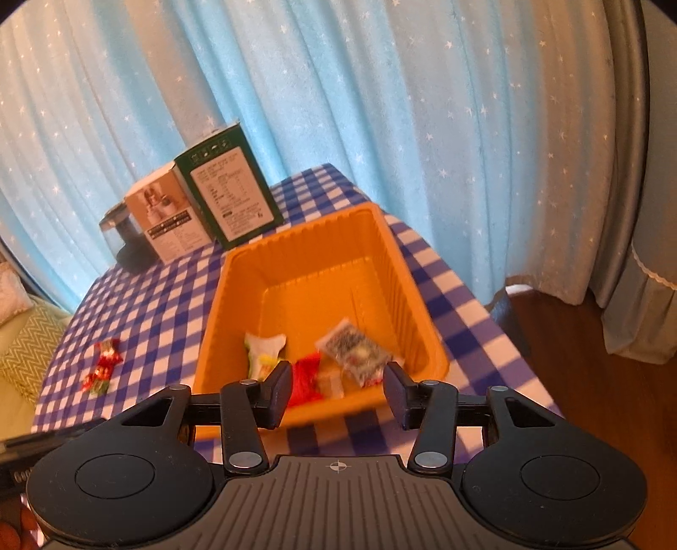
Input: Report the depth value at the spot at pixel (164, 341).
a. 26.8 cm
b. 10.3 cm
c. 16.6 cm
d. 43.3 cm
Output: d. 43.3 cm
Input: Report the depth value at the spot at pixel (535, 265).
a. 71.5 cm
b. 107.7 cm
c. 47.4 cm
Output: b. 107.7 cm
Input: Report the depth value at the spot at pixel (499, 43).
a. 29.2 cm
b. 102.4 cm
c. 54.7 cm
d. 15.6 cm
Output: c. 54.7 cm
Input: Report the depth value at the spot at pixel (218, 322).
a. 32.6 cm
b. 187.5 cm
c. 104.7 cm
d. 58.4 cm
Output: a. 32.6 cm
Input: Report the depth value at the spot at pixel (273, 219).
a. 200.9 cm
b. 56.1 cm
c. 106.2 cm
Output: b. 56.1 cm
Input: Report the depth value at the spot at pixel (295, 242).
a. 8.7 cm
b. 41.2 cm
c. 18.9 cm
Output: b. 41.2 cm
